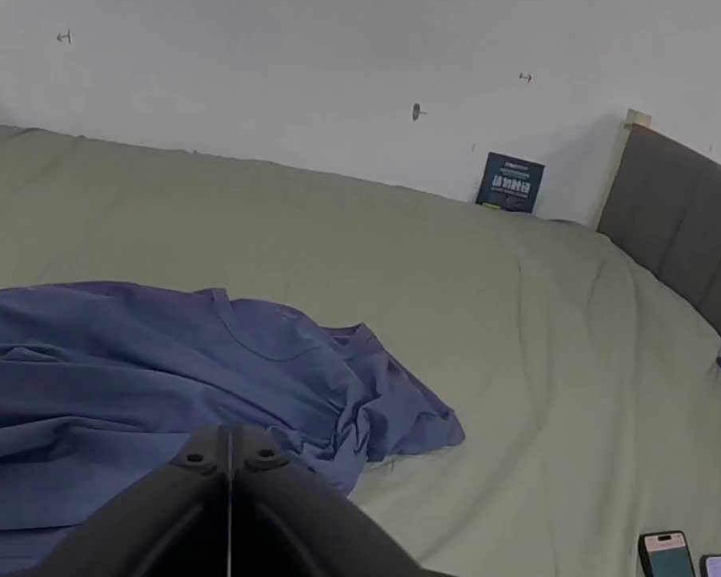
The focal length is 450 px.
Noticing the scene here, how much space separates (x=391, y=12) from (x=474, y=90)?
0.951 feet

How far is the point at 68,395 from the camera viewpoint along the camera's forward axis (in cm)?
35.6

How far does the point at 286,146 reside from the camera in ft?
3.738

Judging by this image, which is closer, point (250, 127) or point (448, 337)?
point (448, 337)

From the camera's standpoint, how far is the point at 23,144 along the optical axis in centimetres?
84.9

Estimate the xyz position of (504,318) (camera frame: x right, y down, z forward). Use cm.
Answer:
(22.0, 4.8, 68.2)

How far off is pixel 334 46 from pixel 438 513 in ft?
3.346

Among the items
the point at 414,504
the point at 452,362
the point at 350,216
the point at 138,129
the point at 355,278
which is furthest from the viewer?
the point at 138,129

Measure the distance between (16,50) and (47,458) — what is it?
126.2 centimetres

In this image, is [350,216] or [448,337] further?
[350,216]

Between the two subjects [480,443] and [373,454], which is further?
[480,443]

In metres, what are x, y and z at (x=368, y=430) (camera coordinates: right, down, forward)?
(0.012, 0.132, 0.419)

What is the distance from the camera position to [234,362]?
0.458m

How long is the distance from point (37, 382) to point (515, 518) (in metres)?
0.473

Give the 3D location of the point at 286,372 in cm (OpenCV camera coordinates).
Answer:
(-7.4, 8.8, 46.4)

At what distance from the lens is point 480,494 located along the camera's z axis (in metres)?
0.411

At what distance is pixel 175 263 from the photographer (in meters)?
0.601

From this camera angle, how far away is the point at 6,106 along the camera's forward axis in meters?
0.998

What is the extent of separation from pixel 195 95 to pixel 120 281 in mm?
724

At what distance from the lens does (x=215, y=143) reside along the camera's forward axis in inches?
44.13

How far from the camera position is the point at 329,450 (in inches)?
15.66

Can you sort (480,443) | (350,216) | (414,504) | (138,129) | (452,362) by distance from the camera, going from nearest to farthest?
(414,504), (480,443), (452,362), (350,216), (138,129)

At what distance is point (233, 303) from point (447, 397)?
0.911ft
